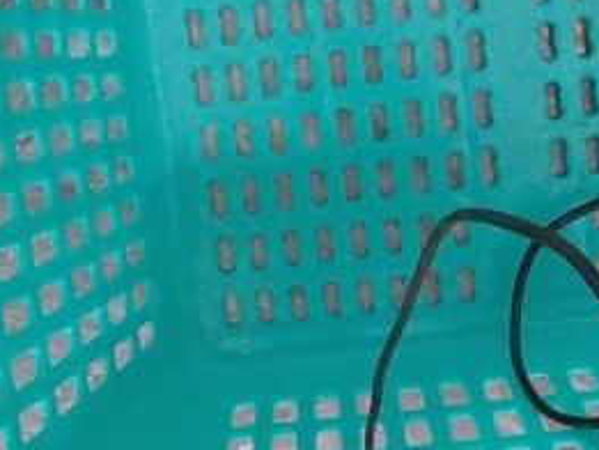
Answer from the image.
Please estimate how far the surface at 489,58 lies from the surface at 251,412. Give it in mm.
108 mm
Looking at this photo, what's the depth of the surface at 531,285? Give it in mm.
240 mm
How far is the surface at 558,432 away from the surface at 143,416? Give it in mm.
95 mm
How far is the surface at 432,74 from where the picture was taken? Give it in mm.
232 mm
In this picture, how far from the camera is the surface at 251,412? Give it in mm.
231 mm
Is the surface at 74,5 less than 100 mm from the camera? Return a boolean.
False
